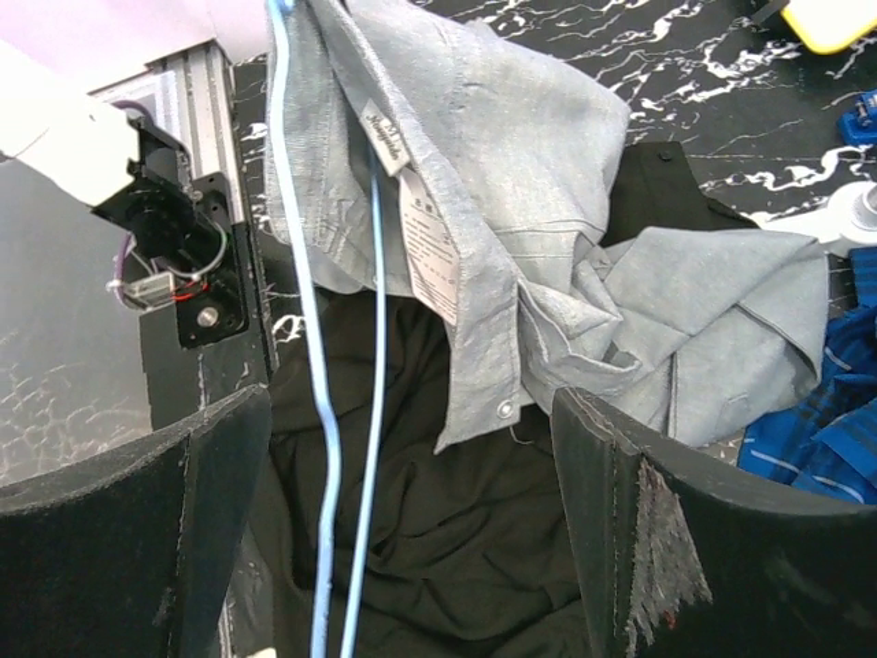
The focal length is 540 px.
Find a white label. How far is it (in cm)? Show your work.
Pixel: (385, 137)
Edge pixels: (367, 103), (401, 169)
Span in pixels = √((401 - 367)² + (169 - 103)²) = 74 px
Actual span ≈ 3.3 cm
Depth = focal length × actual span / span in pixels = 540 × 3.3 / 74 = 24.1 cm
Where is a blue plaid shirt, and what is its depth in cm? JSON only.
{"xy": [814, 446], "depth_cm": 36.6}
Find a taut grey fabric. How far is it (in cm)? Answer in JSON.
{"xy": [695, 329], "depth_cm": 39.6}
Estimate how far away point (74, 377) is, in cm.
53.2
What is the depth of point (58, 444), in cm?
50.7
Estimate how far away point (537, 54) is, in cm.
36.2
